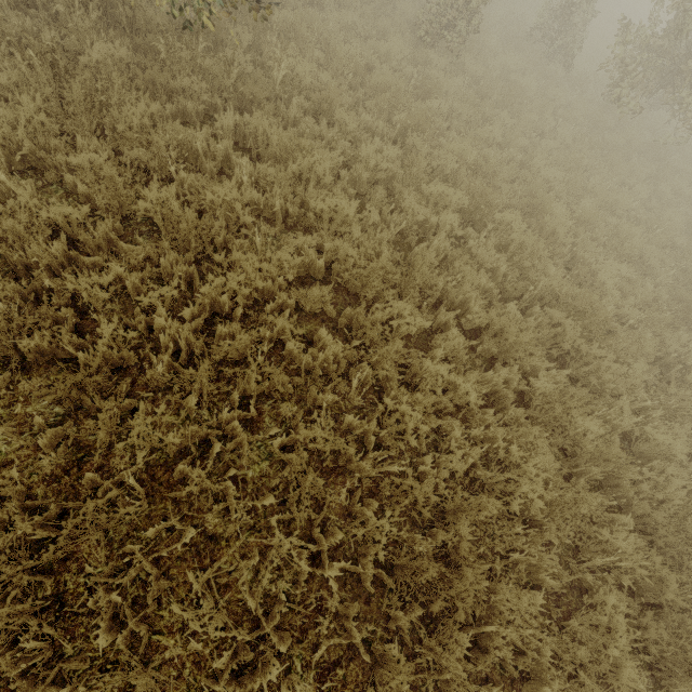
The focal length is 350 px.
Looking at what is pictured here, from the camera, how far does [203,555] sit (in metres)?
2.81

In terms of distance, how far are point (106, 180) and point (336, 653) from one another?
16.4ft

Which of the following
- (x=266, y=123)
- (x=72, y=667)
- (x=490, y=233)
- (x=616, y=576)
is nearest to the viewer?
(x=72, y=667)

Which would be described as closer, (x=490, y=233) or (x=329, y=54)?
(x=490, y=233)

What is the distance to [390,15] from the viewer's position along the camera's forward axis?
9.66 meters

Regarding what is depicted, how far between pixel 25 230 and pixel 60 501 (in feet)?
8.10

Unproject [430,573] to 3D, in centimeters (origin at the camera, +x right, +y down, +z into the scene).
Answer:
(68, 181, 276)

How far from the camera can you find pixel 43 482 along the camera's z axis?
272 cm

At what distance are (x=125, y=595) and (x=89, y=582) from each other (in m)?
0.28

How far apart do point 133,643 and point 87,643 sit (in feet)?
0.96

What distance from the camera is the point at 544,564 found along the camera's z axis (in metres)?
3.32

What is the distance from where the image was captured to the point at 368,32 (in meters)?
8.52

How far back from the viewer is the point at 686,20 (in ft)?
27.0

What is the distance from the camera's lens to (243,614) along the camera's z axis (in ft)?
8.89

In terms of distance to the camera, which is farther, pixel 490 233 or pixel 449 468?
pixel 490 233

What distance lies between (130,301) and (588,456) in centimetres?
548

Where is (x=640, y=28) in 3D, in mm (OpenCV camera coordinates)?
(7438, -8011, 8734)

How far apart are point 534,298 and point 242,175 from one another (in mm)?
4829

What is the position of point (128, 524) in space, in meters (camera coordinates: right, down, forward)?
(-1.73, 1.42, 2.75)

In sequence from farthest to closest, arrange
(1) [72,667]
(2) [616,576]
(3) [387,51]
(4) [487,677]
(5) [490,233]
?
1. (3) [387,51]
2. (5) [490,233]
3. (2) [616,576]
4. (4) [487,677]
5. (1) [72,667]

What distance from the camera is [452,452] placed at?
3971 millimetres

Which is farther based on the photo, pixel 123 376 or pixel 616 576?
pixel 616 576

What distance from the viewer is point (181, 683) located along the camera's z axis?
2.42 metres
